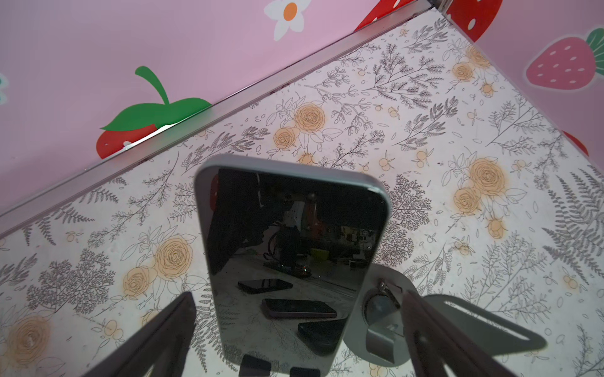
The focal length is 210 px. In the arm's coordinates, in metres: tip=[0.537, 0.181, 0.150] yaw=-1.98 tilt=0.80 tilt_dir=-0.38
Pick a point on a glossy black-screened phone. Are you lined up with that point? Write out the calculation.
Glossy black-screened phone: at (261, 286)
Where the gripper would land if lowered vertically: (296, 301)
Error right in the picture ≈ -0.017 m
Error up in the picture ≈ 0.007 m
Picture right, in the arm's axes = (cos(yaw), sin(yaw)) = (cos(-1.98), sin(-1.98)) = (-0.398, -0.917)
Picture up, in the arm's axes = (-sin(yaw), cos(yaw)) = (0.917, -0.398)
Move = error right × picture right + error up × picture up = -0.017 × (-0.398, -0.917) + 0.007 × (0.917, -0.398) = (0.013, 0.013) m
New position = tip + move = (0.537, 0.181) + (0.013, 0.013) = (0.550, 0.194) m
Length of the move = √(0.013² + 0.013²) = 0.018 m
Lined up (within 0.02 m)? 0.018 < 0.02, so yes
